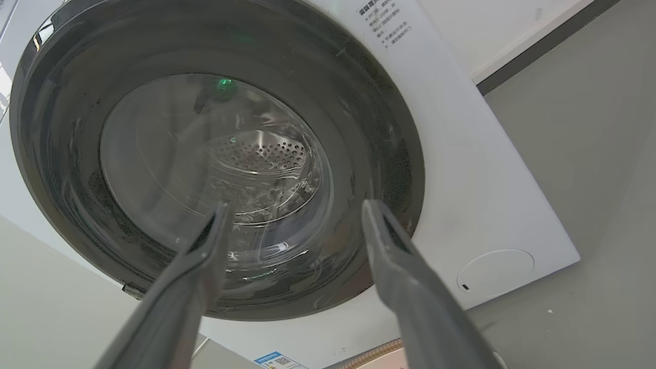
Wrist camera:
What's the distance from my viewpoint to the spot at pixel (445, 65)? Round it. approximately 14 inches
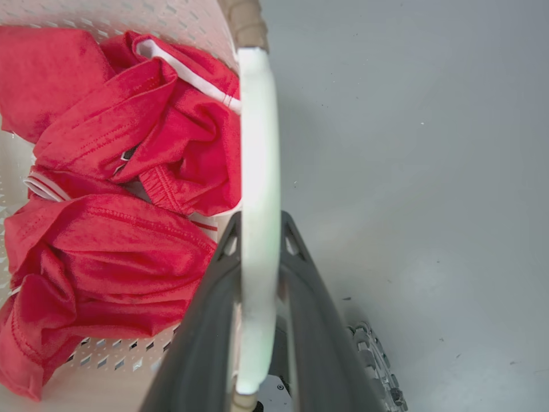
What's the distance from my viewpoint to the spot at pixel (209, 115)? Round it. approximately 8 inches
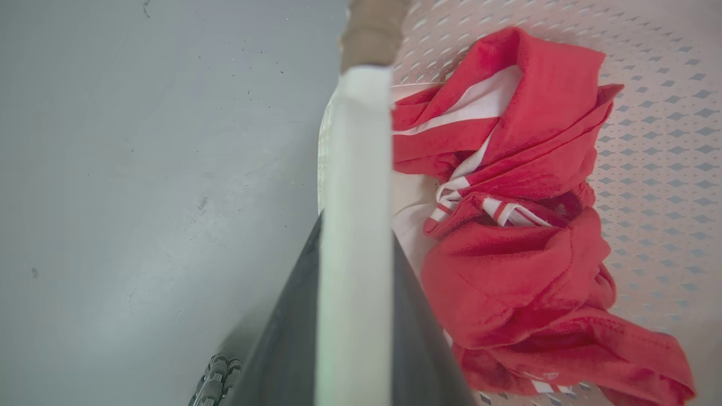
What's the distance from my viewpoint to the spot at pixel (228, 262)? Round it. approximately 16 inches
